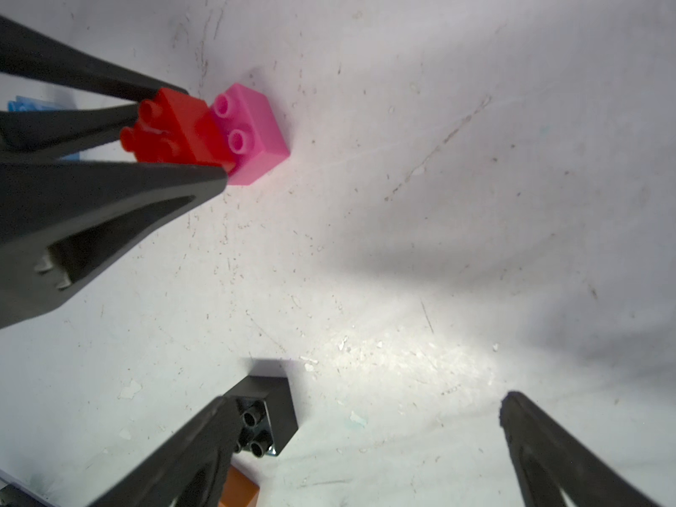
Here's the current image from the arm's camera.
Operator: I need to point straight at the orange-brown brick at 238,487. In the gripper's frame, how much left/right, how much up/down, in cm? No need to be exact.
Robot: Left by 8cm; down by 13cm.
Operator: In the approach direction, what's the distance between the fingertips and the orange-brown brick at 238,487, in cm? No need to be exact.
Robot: 4cm.
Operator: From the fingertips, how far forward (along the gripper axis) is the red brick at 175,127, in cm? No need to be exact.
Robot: 5cm.
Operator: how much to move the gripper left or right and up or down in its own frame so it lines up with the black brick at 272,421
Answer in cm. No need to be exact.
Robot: Left by 5cm; down by 6cm.
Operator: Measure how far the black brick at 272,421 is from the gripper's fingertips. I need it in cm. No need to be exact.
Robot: 8cm.
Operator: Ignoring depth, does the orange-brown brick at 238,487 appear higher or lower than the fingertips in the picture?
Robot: Lower.
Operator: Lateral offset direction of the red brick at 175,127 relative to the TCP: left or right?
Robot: Left.
